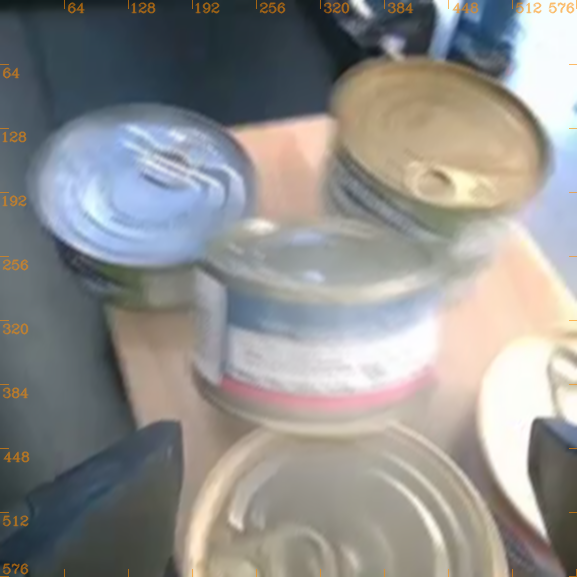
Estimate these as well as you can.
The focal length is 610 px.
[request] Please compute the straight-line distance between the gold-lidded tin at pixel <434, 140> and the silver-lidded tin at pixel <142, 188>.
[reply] 11.5cm
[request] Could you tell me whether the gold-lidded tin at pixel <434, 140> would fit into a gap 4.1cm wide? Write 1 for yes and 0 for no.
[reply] 0
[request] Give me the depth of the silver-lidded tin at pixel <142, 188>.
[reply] 24.0cm
